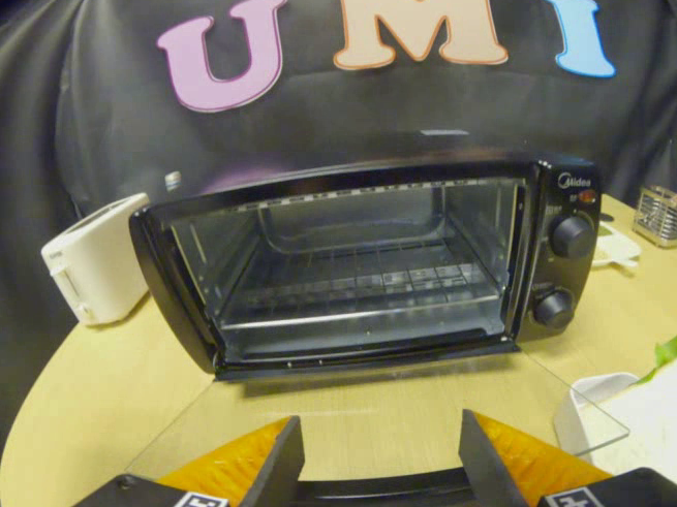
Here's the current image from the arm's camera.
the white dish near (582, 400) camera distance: 0.168 m.
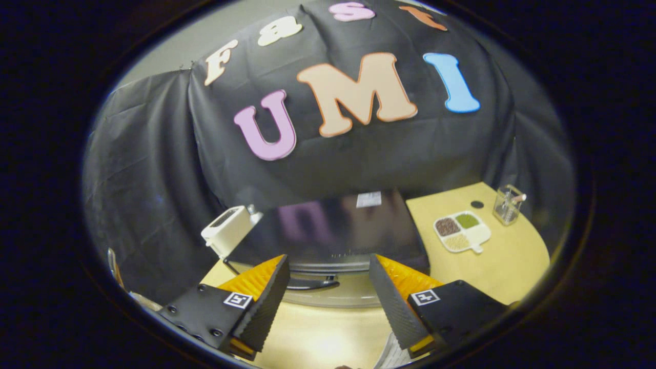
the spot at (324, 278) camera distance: 0.184 m.
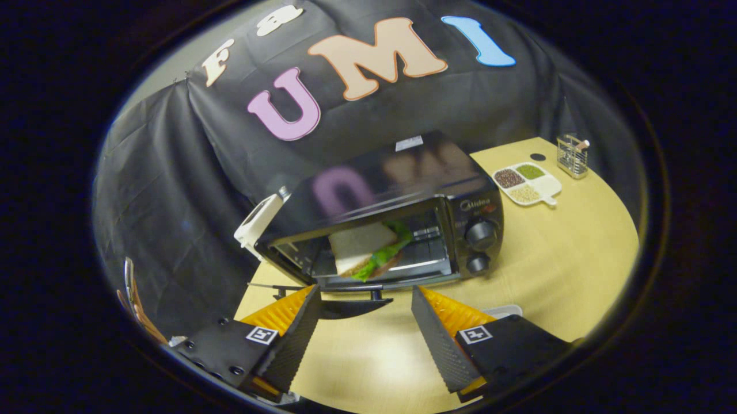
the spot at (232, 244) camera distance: 0.756 m.
